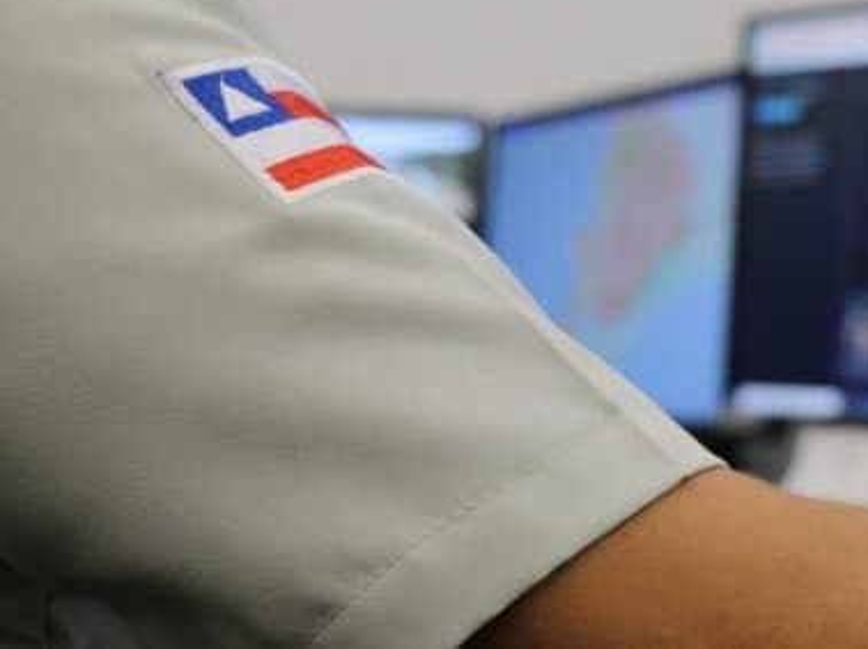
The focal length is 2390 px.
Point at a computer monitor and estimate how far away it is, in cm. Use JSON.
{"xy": [628, 230], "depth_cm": 225.0}
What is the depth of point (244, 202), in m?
1.091
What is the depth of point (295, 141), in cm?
111.4
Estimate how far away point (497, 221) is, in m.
2.410
